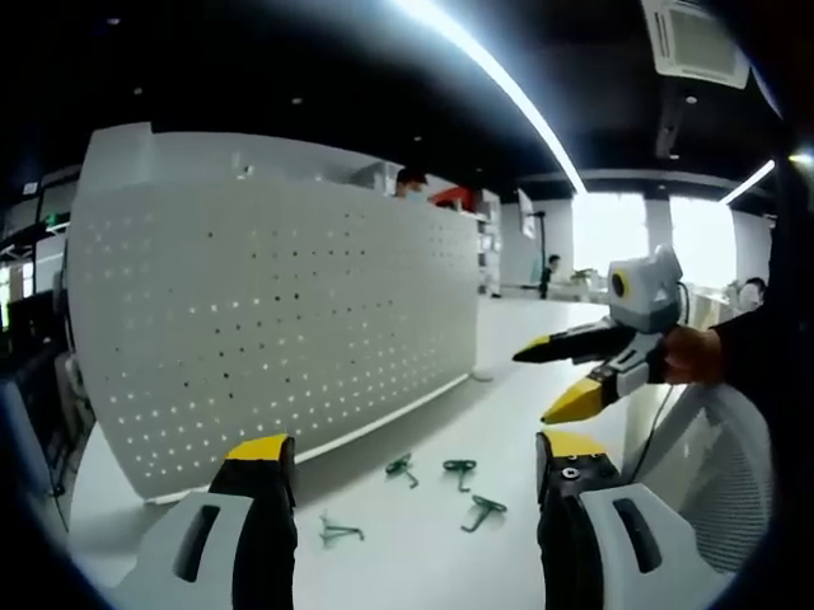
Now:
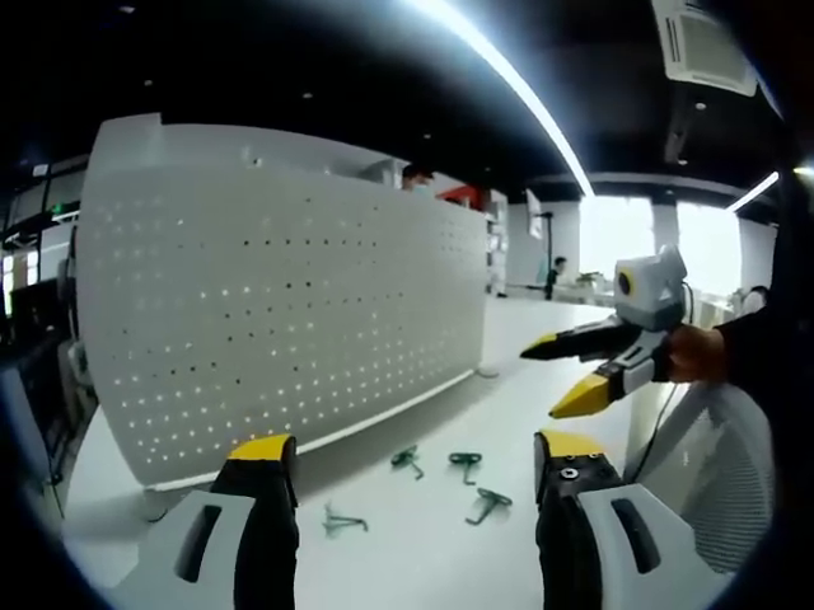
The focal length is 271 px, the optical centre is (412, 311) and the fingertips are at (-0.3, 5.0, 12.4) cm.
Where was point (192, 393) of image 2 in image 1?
[187, 408]
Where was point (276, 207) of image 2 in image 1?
[266, 219]
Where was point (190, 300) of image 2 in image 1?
[180, 317]
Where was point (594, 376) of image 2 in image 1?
[587, 381]
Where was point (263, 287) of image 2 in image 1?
[253, 300]
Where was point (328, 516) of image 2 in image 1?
[324, 526]
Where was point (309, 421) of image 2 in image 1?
[303, 432]
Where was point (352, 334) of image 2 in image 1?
[344, 345]
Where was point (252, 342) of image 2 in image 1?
[243, 356]
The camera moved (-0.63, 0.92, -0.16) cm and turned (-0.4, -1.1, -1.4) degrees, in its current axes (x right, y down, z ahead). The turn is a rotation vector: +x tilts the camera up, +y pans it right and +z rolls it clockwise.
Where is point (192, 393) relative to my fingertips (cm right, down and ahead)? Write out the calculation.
In image 1: (187, 408)
Lens distortion: too large to triangulate
Estimated depth: about 21.6 cm
Right of the camera: about -24.3 cm
Down from the camera: about 9.1 cm
From the fingertips = (right, down, depth) - fingertips = (-24.3, 9.1, 21.6) - (-0.3, 5.0, 12.4) = (-24.0, 4.1, 9.2) cm
Would the fingertips close on that exact spot? no
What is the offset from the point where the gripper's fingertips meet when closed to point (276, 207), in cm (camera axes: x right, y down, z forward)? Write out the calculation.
In image 1: (266, 219)
Lens distortion: too large to triangulate
Estimated depth: about 26.6 cm
Right of the camera: about -15.5 cm
Down from the camera: about -11.8 cm
From the fingertips = (right, down, depth) - fingertips = (-15.5, -11.8, 26.6) - (-0.3, 5.0, 12.4) = (-15.2, -16.8, 14.2) cm
Would the fingertips close on that exact spot? no
